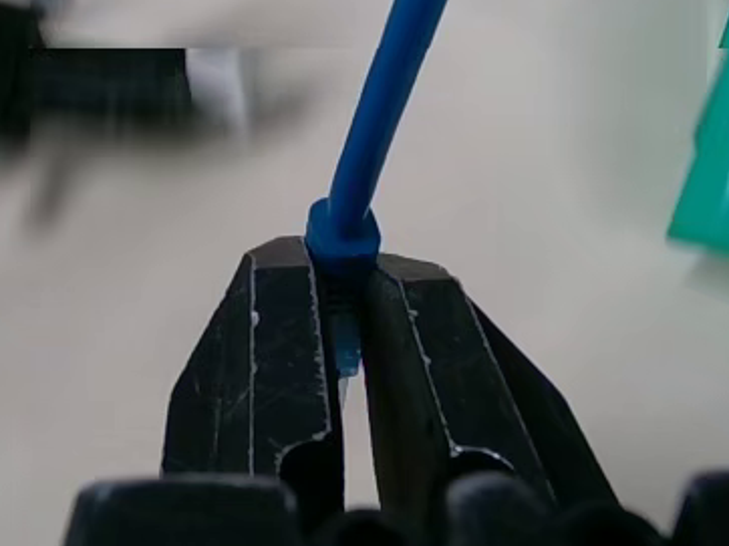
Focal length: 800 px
how far away is the spot at pixel (19,158) from the camera in this shot
No need to be exact. Use a full sentence.
The photo places the spot at pixel (19,158) at a depth of 12 in.
how far away is the spot at pixel (679,454) from the camera in this shot
No need to be exact. Use a full sentence.
The photo places the spot at pixel (679,454) at a depth of 8 in.
how far away is the spot at pixel (307,17) from the camera in this shot
No need to be exact. Use a full sentence.
The photo places the spot at pixel (307,17) at a depth of 13 in.
